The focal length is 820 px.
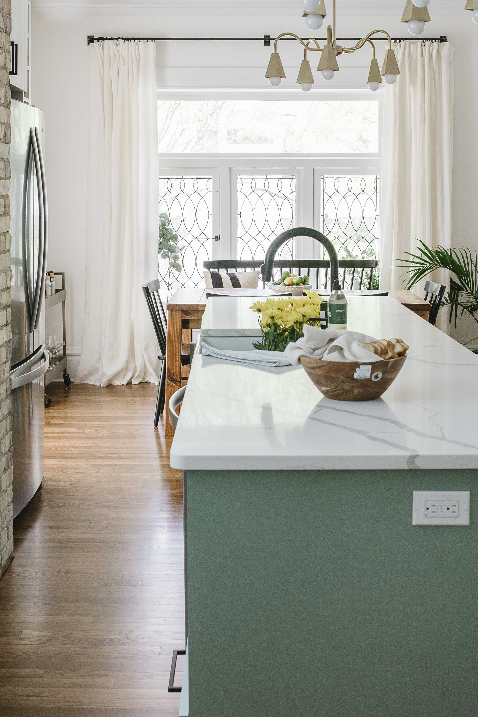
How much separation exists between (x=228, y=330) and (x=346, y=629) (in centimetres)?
144

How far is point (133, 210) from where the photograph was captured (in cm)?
622

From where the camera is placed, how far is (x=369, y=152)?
6.56 m

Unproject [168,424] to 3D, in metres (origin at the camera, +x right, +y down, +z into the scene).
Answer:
(-0.41, 0.38, 4.85)

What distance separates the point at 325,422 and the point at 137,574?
1.56m

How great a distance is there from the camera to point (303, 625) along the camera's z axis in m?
1.61

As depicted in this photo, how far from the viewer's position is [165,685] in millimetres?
2394

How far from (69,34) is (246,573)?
18.4ft

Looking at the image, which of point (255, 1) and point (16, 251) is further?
point (255, 1)

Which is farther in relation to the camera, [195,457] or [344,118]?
[344,118]

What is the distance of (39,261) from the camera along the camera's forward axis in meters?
3.70

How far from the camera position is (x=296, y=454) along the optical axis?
156cm

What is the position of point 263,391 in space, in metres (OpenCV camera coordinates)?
(0.06, 0.08, 2.15)

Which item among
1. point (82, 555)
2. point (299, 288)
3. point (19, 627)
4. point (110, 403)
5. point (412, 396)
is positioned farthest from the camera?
point (110, 403)

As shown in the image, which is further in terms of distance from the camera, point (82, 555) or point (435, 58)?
point (435, 58)

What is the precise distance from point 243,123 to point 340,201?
1.02m

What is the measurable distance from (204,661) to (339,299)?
1.62 meters

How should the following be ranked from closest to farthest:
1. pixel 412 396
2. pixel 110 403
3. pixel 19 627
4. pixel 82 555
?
1. pixel 412 396
2. pixel 19 627
3. pixel 82 555
4. pixel 110 403

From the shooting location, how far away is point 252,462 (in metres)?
1.55

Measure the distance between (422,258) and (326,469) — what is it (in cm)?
479

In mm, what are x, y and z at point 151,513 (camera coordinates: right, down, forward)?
(-385, 679, 3685)

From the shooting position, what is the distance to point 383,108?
6168 mm

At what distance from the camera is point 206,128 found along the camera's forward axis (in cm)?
658
